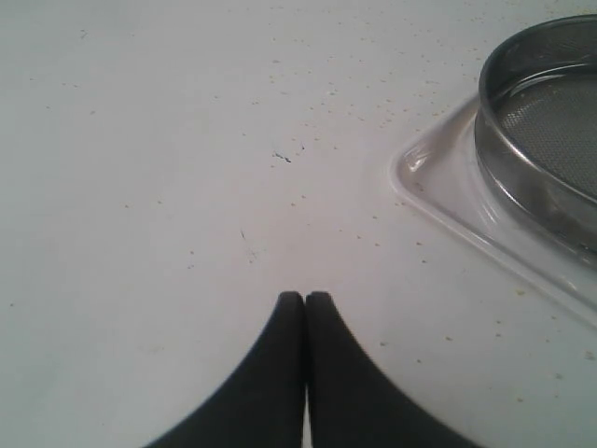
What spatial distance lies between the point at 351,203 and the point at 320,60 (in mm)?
166

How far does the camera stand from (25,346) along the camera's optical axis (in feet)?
0.753

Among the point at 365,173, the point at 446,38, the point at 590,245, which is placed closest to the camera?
the point at 590,245

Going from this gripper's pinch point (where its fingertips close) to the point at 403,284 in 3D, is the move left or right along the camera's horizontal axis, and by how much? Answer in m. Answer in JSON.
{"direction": "right", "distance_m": 0.056}

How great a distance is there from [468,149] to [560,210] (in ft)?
0.247

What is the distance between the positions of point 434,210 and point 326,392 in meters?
0.225

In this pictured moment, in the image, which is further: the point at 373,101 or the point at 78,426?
the point at 373,101

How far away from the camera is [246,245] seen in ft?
0.877

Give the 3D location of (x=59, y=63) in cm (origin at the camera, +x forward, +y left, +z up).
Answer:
(40.9, 20.9, 12.4)

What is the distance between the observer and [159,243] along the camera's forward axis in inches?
10.65

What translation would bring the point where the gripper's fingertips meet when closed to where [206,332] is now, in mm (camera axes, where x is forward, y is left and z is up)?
(112, 47, -33)

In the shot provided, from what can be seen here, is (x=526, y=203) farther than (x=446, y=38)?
No

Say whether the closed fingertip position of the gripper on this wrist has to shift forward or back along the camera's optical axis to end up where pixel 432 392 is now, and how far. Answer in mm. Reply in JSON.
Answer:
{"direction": "forward", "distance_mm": 91}

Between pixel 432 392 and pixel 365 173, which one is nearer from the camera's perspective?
pixel 432 392

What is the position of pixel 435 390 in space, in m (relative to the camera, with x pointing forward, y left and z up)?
(0.211, -0.063, -0.085)

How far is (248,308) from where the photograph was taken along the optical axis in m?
0.240

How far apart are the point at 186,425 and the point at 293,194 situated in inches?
9.18

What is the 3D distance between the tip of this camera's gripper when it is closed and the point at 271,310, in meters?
0.123

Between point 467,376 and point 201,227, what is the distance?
164 millimetres

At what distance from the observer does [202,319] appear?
0.237 m

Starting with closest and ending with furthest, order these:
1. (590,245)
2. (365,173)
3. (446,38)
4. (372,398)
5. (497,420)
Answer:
1. (372,398)
2. (497,420)
3. (590,245)
4. (365,173)
5. (446,38)

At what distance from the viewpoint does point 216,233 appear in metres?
0.274

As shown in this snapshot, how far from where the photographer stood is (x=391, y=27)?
428mm

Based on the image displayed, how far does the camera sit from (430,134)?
322 mm

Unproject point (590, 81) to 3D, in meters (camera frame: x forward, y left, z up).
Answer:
(0.344, -0.218, 0.090)

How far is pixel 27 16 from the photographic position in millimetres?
472

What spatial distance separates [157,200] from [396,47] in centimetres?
25.0
